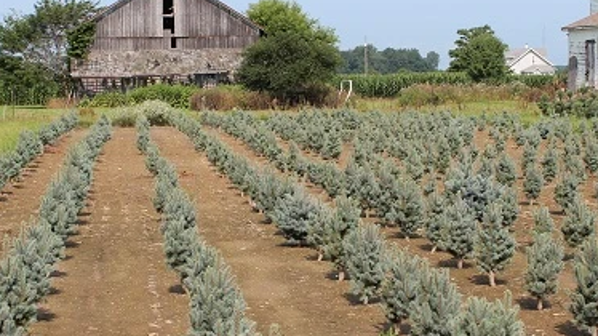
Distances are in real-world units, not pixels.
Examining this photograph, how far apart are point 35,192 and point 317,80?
3587 centimetres

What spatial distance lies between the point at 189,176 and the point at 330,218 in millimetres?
14340

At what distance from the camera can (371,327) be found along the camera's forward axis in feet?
46.5

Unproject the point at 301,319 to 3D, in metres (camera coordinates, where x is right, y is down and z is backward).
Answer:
(0.03, 1.91, -14.66)

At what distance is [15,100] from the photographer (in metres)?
74.5

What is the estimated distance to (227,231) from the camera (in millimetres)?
22320

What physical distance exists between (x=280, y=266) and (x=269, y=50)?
4567 cm

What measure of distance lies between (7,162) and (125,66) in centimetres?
4368

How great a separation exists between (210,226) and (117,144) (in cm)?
2232

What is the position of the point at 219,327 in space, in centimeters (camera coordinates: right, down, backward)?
(-71, 142, -1030)

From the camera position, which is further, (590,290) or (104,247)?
(104,247)

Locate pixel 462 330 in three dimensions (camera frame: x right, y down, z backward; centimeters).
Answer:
(142, 141, -1012)

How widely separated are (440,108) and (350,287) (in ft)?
136

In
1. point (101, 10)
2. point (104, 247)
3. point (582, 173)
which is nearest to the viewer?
point (104, 247)

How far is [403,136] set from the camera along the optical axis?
38.3 metres

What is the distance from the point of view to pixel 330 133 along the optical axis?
3924 cm

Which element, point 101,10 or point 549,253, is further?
point 101,10

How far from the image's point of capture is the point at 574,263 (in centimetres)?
1395

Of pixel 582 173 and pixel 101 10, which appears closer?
pixel 582 173

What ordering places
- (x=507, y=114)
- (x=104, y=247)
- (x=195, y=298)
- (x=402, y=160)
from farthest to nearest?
(x=507, y=114) → (x=402, y=160) → (x=104, y=247) → (x=195, y=298)

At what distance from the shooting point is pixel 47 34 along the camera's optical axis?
74.9 meters

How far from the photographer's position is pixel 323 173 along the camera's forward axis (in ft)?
92.5

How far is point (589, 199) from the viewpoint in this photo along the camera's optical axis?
2629cm
